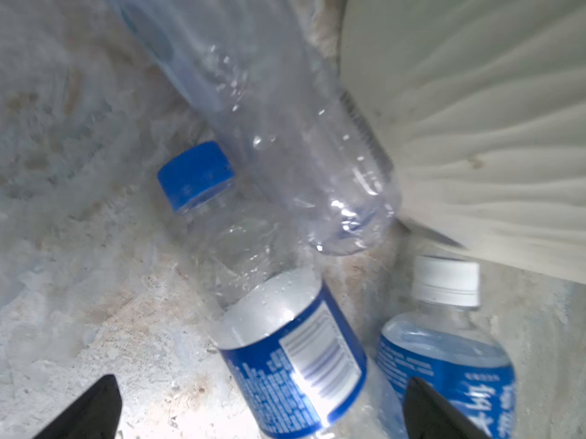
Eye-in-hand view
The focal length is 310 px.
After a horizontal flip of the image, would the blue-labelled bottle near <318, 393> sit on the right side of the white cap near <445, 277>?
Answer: Yes.
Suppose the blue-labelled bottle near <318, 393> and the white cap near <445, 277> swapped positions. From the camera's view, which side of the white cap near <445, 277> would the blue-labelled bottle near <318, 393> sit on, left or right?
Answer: Right.
